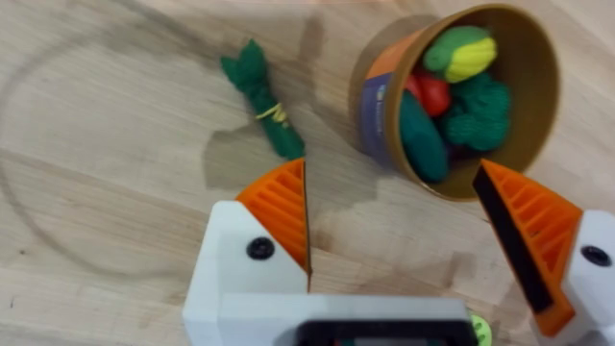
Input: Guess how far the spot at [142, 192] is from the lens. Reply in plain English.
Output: The depth of the spot at [142, 192] is 291 millimeters.
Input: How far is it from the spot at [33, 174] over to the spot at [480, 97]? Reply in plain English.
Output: The direct distance between the spot at [33, 174] and the spot at [480, 97] works out to 352 millimeters.
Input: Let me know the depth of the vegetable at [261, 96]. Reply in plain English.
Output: The camera is separated from the vegetable at [261, 96] by 288 millimeters.
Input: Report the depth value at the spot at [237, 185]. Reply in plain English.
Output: In camera coordinates, the spot at [237, 185] has a depth of 313 millimeters.
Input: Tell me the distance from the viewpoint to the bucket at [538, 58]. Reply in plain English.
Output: The range from the camera to the bucket at [538, 58] is 267 millimeters.
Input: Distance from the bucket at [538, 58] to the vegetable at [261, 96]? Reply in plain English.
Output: A string stretched from the vegetable at [261, 96] to the bucket at [538, 58] would measure 216 millimeters.
